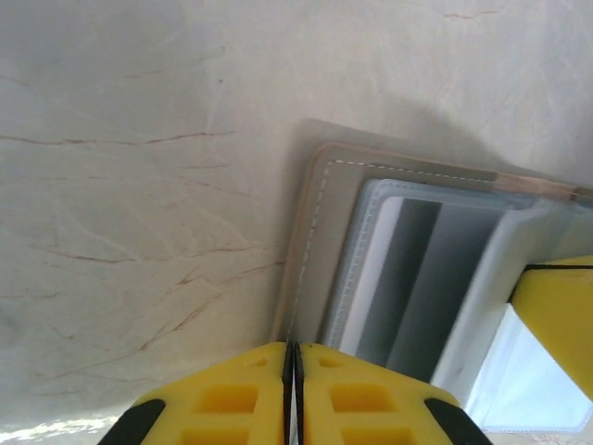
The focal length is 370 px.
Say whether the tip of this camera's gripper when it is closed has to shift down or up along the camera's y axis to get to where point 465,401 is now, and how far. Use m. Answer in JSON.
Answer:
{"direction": "down", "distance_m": 0.032}

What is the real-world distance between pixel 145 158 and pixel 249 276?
0.118 ft

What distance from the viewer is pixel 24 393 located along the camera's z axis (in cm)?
7.6

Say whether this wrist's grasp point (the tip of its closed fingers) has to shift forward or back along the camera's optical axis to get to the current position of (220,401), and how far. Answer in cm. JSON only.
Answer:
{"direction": "back", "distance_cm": 2.3}

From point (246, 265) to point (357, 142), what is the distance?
0.039 metres

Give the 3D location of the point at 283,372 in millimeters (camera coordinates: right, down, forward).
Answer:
(-2, 30, 72)

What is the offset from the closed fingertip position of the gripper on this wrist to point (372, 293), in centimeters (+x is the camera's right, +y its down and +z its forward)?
(2.1, -1.6, 0.8)

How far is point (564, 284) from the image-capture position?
0.103 m

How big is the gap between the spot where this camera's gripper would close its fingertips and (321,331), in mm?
11

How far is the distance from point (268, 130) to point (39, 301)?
0.188ft

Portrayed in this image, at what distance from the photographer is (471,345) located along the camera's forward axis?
0.124 meters

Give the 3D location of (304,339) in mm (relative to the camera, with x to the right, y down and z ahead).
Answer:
(4, 31, 98)

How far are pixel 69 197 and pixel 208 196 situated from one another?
0.026 meters

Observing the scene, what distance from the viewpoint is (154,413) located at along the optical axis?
5.8 centimetres

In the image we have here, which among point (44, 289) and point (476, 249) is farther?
point (476, 249)

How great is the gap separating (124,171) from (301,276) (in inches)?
1.87

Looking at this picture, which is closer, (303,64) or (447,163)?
(303,64)

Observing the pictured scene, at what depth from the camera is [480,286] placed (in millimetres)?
114

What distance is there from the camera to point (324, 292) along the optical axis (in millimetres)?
95

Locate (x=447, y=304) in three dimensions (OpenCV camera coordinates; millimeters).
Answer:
(49, 25, 112)

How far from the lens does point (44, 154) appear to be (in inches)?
2.47

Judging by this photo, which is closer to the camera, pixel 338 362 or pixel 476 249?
pixel 338 362

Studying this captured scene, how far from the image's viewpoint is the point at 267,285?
91mm

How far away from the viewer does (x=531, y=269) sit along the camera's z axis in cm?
11.9

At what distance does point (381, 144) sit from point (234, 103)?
0.037 meters
